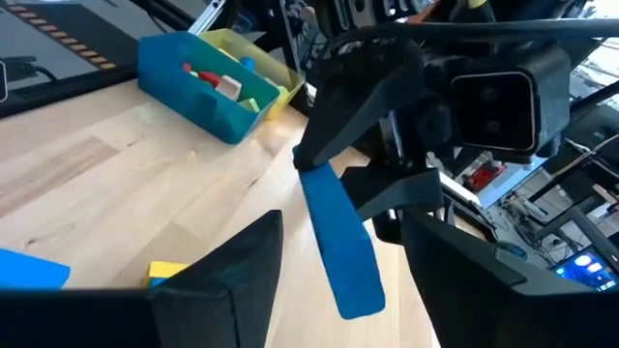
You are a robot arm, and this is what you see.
(1) teleop here, will the long blue block located at 344,242 fit between the pads at 3 centimeters open? Answer yes or no.
Solution: Yes
(2) Guess how far the long blue block located at 344,242 is from the lens.
Solution: 9.0 centimeters
